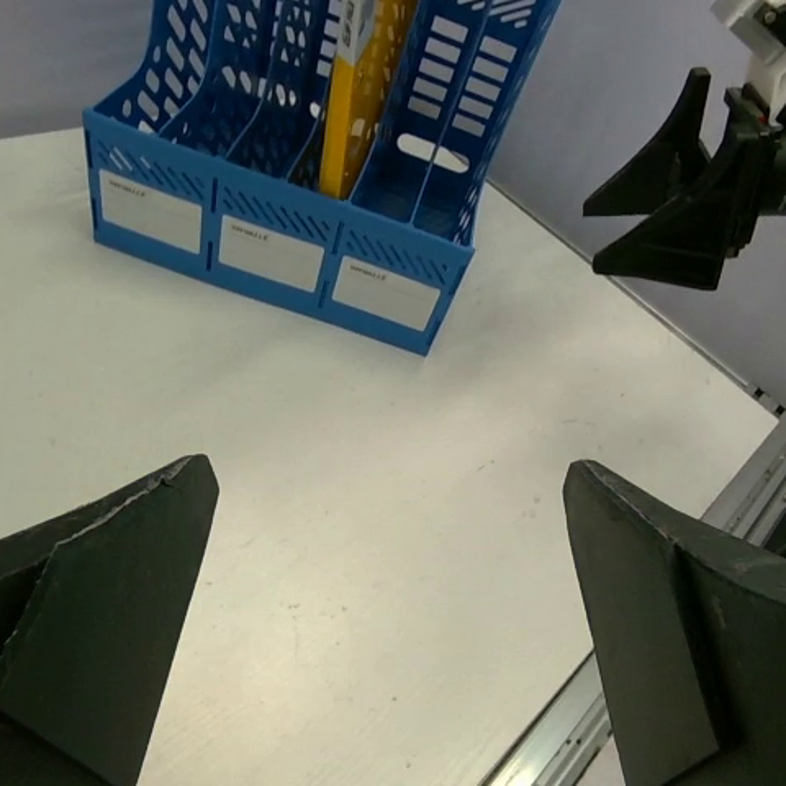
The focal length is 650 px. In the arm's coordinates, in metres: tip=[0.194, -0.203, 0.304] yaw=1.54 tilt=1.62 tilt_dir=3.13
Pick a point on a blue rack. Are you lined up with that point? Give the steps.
Blue rack: pixel (387, 261)
Going straight down, the gripper lands at: (244, 766)
Offset right in the image ≈ 0.041 m
Offset up in the image ≈ 0.352 m
Image right, in the arm's axes = (cos(yaw), sin(yaw)) = (cos(1.54), sin(1.54)) = (0.031, 1.000)
Image up, in the arm's axes = (-sin(yaw), cos(yaw)) = (-1.000, 0.031)
Move = offset right × image right + offset up × image up = 0.041 × (0.031, 1.000) + 0.352 × (-1.000, 0.031) = (-0.351, 0.052) m
New position = tip + move = (0.194, -0.203) + (-0.351, 0.052) = (-0.157, -0.151) m
Distance to move = √((-0.351)² + 0.052²) = 0.355 m
Lined up (within 0.02 m)? 0.355 ≥ 0.02, so no
